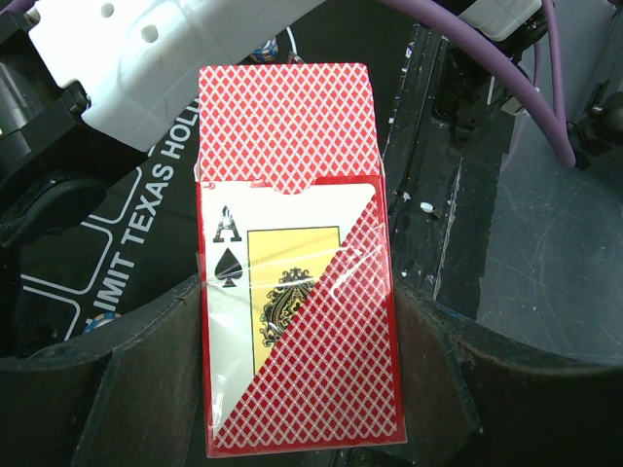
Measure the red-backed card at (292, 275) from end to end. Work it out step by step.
Physical span ≈ 13.2 cm
Edge pixels: (277, 66), (306, 449)
Span in the image = √((306 − 277)² + (449 − 66)²) = 384 px
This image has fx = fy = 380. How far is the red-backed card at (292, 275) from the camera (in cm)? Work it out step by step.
Distance = focal length × physical span / span in the image = 380 × 13.2 / 384 = 13.1 cm
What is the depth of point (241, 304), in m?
0.12
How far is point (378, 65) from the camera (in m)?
0.51
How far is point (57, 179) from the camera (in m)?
0.18
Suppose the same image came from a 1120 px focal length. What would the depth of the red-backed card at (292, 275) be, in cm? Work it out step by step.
Distance = focal length × physical span / span in the image = 1120 × 13.2 / 384 = 38.5 cm
